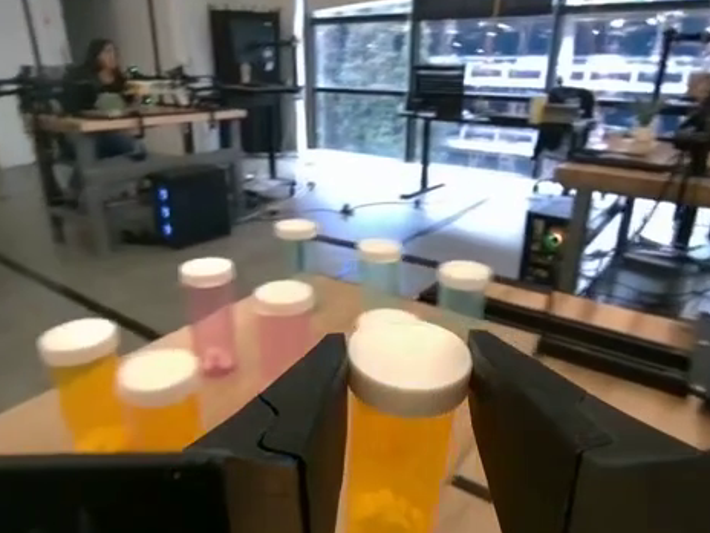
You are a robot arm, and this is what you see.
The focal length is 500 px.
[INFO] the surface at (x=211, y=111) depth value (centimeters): 337.8
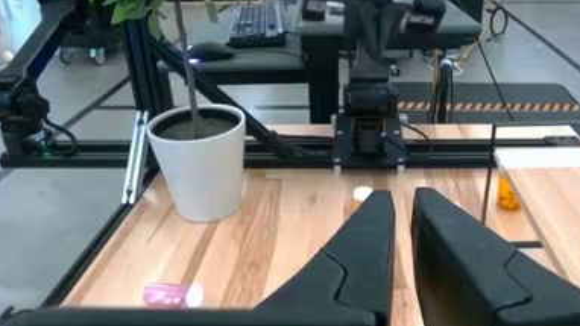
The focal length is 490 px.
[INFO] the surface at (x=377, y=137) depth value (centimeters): 79.8
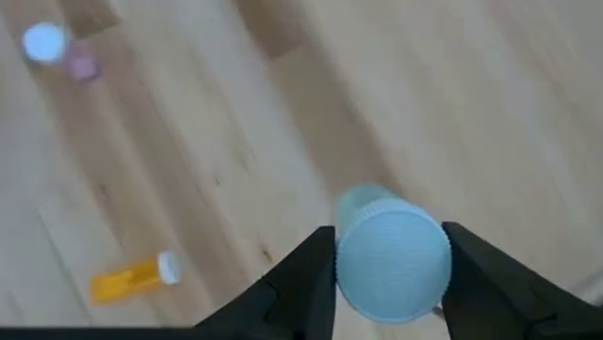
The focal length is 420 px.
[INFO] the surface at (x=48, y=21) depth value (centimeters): 36.8
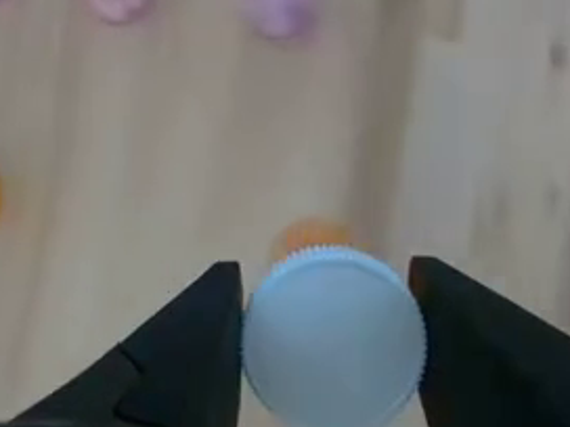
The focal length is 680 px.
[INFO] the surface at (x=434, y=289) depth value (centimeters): 9.4
